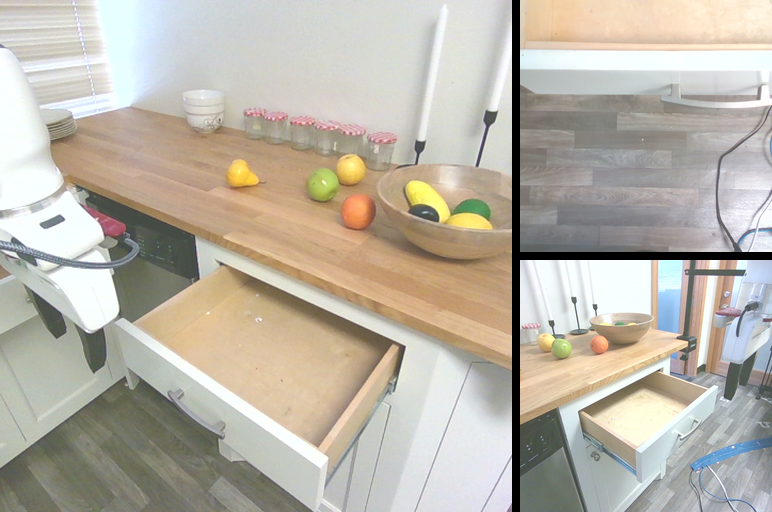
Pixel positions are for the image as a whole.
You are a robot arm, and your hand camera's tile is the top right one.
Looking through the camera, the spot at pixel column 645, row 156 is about 45 inches away.
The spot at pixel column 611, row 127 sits 45 inches from the camera.
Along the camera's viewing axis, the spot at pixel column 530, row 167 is 45 inches out.
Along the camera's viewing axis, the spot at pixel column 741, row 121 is 45 inches out.
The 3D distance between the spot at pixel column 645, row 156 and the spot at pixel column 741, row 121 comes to 14 inches.
